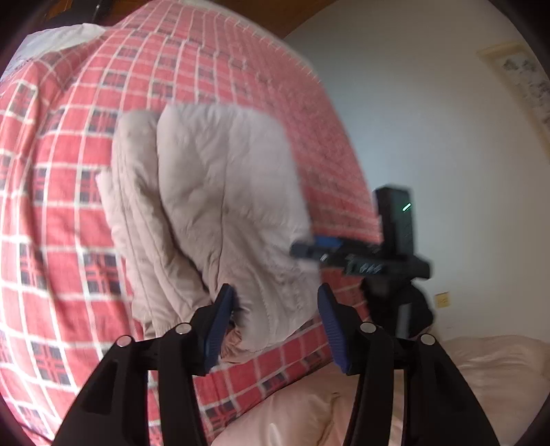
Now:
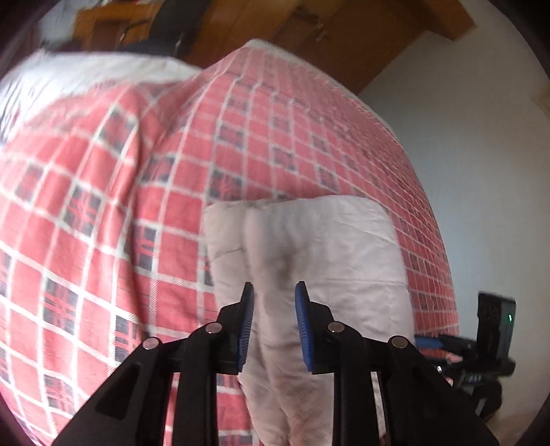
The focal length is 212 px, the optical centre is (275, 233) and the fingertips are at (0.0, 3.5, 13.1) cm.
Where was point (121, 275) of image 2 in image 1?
[21, 208]
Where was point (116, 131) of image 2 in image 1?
[21, 102]
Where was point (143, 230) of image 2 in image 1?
[38, 170]
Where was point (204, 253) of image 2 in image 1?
[81, 176]
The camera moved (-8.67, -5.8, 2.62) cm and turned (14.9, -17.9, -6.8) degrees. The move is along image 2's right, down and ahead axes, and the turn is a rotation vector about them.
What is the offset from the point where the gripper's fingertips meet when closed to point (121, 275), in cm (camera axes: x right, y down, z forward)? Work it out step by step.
Same point in image 1: (21, 208)
Lens distortion: too large to triangulate
Depth ~ 14.9 cm
Right of the camera ~ -13.7 cm
Down from the camera ~ 3.8 cm
Offset = (right, down, depth) - fingertips = (-13.7, 3.8, 14.9) - (0.0, 3.5, 13.1) = (-13.7, 0.3, 1.8) cm
Would the fingertips close on that exact spot? no
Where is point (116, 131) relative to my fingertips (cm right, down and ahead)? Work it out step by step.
Same point in image 1: (21, 102)
Lens distortion: too large to triangulate
Depth ~ 17.5 cm
Right of the camera ~ -18.9 cm
Down from the camera ~ -12.1 cm
Offset = (right, down, depth) - fingertips = (-18.9, -12.1, 17.5) - (0.0, 3.5, 13.1) = (-18.9, -15.6, 4.4) cm
Would the fingertips close on that exact spot? no
